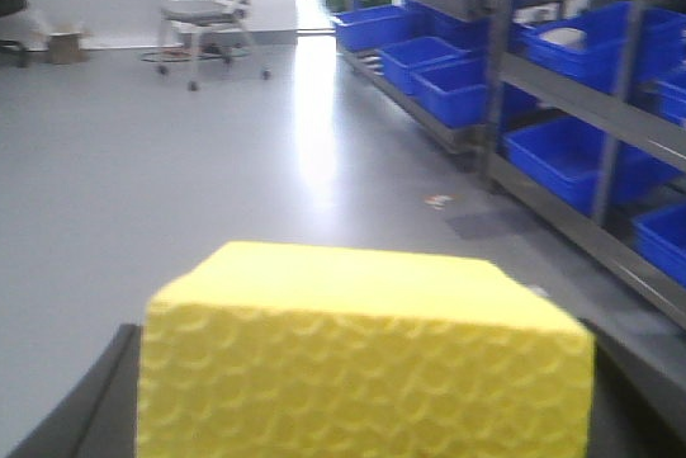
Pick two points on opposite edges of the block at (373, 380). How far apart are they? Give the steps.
Actual size ~ 5.3 cm
Endpoints: (140, 380), (591, 380)
Size in pixels = 591 - 140 = 451 px
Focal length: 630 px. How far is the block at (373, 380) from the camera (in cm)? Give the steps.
Depth = focal length * actual size / size in pixels = 630 * 5.3 / 451 = 7.4 cm
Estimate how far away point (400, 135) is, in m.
3.17
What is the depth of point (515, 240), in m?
2.22
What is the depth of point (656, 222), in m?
1.76
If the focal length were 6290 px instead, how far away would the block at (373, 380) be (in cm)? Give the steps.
Depth = focal length * actual size / size in pixels = 6290 * 5.3 / 451 = 73.9 cm
